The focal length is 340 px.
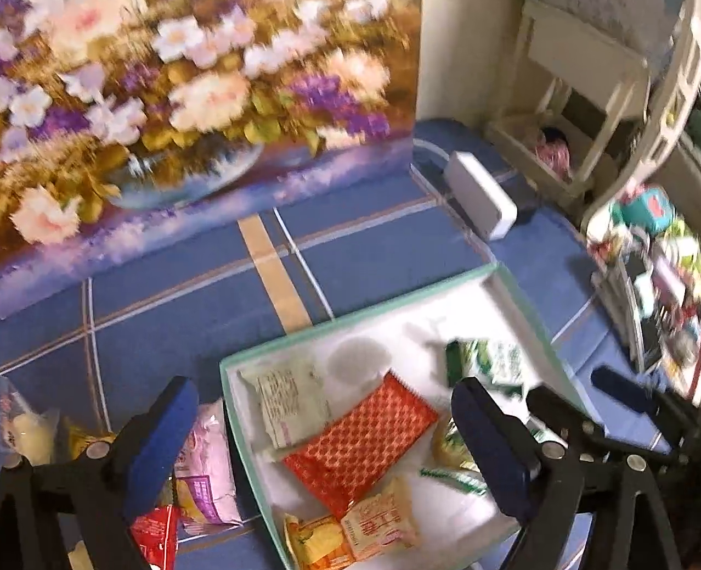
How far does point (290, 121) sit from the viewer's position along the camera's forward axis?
12.36 inches

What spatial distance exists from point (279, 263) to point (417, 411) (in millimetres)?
197

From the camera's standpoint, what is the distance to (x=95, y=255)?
11.50 inches

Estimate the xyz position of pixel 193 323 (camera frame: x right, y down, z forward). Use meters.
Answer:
(-0.149, 0.037, 0.295)

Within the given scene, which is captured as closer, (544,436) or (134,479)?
(134,479)

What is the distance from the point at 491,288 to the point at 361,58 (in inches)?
11.20

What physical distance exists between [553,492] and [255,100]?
1.134 ft

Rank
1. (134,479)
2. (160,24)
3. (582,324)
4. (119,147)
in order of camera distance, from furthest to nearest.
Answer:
(582,324)
(119,147)
(160,24)
(134,479)

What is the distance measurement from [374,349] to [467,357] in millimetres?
84

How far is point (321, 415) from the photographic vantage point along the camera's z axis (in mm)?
246

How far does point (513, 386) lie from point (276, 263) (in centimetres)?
26.4

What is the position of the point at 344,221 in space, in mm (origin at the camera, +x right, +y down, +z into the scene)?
(-6, -73, 382)

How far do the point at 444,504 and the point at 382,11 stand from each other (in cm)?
47.1

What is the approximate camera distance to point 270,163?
337 millimetres

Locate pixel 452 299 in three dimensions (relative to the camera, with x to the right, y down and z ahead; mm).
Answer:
(106, 15, 337)

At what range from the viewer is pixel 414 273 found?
0.352 meters

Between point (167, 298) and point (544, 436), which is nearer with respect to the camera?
point (544, 436)

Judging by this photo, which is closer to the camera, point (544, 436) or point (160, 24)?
point (160, 24)

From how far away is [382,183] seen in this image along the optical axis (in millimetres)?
425

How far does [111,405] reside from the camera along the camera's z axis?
0.238 metres

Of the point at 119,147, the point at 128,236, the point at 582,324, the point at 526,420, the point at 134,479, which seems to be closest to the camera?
the point at 134,479

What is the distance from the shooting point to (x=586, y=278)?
1.262 ft

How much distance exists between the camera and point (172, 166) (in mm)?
282
